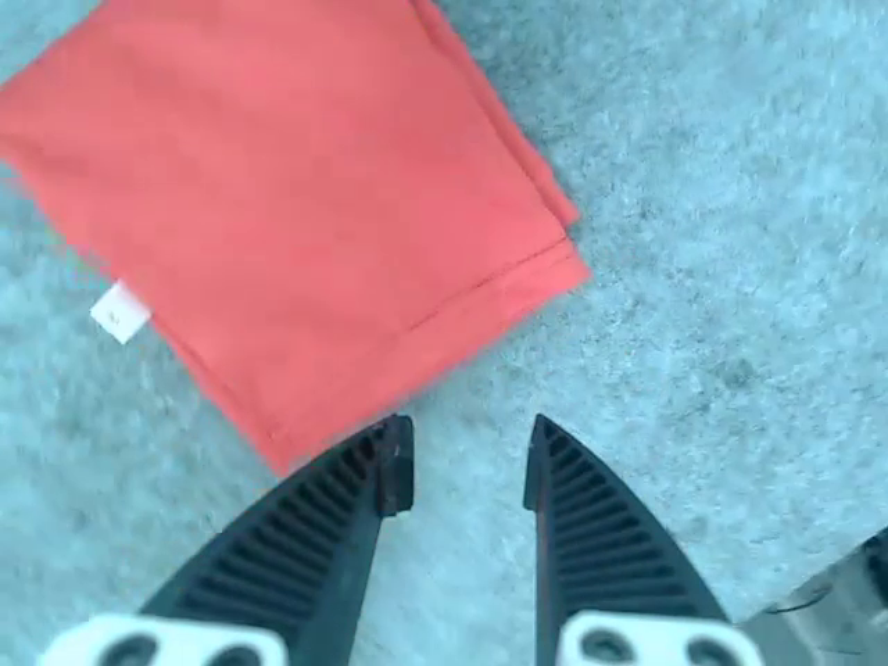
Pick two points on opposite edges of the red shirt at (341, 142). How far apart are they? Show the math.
True span ≈ 13.9 cm
Edges: (131, 288), (468, 55)
Span in pixels = √((468 − 131)² + (288 − 55)²) = 410 px
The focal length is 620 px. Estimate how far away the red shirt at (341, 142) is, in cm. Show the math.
Distance from the camera = focal length × true span ÷ span in pixels = 620 × 13.9 ÷ 410 = 21.0 cm
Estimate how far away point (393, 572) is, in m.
0.27
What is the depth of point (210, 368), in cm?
22.0
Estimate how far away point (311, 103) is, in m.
0.21
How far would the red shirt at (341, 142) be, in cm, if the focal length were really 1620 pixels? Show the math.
Distance from the camera = focal length × true span ÷ span in pixels = 1620 × 13.9 ÷ 410 = 54.9 cm
